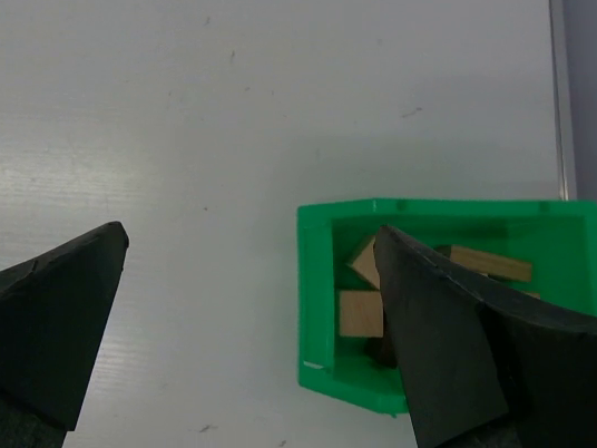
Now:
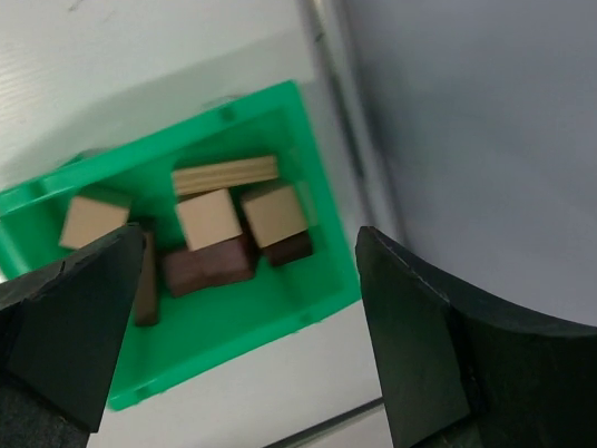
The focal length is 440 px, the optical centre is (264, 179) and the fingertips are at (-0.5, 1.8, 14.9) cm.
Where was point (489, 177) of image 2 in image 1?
out of view
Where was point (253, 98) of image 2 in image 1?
[563, 204]
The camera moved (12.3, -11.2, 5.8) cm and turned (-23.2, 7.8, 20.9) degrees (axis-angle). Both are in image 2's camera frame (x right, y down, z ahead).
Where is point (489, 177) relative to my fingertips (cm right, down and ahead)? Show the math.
Same point in image 1: out of view, so can't triangulate
Estimated depth ≈ 21.9 cm
Right of the camera = (x − centre x) × depth ÷ focal length = (489 − 264) × 21.9 ÷ 440 = 11.2 cm
Down from the camera = (y − centre y) × depth ÷ focal length = (177 − 179) × 21.9 ÷ 440 = -0.1 cm
From the fingertips = (right, down, depth) − fingertips = (11.2, -0.1, 21.9) − (-0.5, 1.8, 14.9) = (11.7, -1.9, 7.0) cm
Between the fingers? no
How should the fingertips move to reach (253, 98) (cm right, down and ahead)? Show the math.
Same point in image 1: (563, 204)
Lens distortion: small
Without the rotation = (563, 204) rotated by (23.2, -7.8, -20.9) degrees = (466, -76)
Shift in x = 466 − 253 = 213 px
Pixels from centre = 466 − 264 = 202 px
Depth = (focal length × move right − pixels from centre × move ahead) ÷ shift = (440 × 12.3 − 202 × 5.8) ÷ 213 = (5412 − 1171.6) ÷ 213 = 4240.4 ÷ 213 = 19.9 cm
Right of the camera = (x − centre x) × depth ÷ focal length = (253 − 264) × 19.9 ÷ 440 = -0.5 cm
Down from the camera = (y − centre y) × depth ÷ focal length = (98 − 179) × 19.9 ÷ 440 = -3.7 cm
From the fingertips = (right, down, depth) − fingertips = (-0.5, -3.7, 19.9) − (-0.5, 1.8, 14.9) = (0.0, -5.5, 5.0) cm
Between the fingers? no
